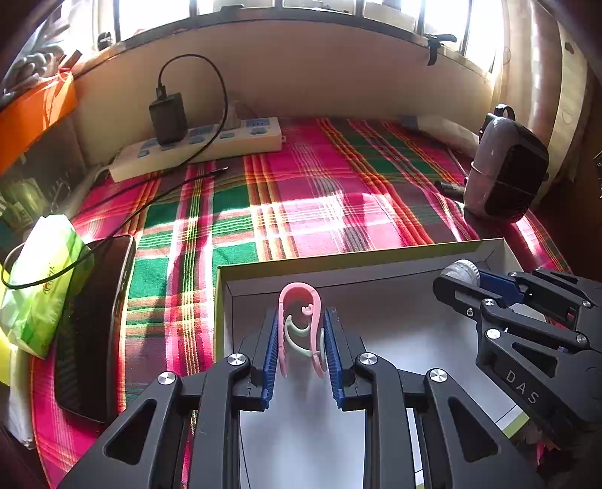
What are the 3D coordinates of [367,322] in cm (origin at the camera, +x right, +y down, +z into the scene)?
(4.3, 4.4, 14.3)

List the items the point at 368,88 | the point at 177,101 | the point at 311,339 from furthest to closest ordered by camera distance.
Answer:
the point at 368,88, the point at 177,101, the point at 311,339

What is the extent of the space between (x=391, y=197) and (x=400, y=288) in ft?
0.375

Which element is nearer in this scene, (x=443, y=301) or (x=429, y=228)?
(x=443, y=301)

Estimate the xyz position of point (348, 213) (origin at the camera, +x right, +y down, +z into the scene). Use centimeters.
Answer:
(4.4, -3.8, 20.8)

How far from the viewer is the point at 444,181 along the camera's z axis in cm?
26.7

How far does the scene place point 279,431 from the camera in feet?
0.330

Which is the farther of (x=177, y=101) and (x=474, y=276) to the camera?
(x=177, y=101)

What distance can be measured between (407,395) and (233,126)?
33.1 cm

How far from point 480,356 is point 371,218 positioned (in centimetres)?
15.5

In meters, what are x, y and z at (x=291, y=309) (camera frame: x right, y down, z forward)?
(-0.005, 0.028, 0.122)

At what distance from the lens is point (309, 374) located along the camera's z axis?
0.400 ft

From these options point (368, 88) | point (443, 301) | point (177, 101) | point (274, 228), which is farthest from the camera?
point (368, 88)

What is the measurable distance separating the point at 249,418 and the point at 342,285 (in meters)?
0.106

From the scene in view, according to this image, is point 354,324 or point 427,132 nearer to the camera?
point 354,324

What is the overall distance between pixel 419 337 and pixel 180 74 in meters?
0.453

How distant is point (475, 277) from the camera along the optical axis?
120mm

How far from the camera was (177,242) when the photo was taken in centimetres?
17.9

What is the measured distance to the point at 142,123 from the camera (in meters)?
0.283

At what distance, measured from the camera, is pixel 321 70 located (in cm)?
30.3

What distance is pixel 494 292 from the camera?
0.370 feet

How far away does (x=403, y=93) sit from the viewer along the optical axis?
0.348 m

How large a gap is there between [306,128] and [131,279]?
12.79 inches
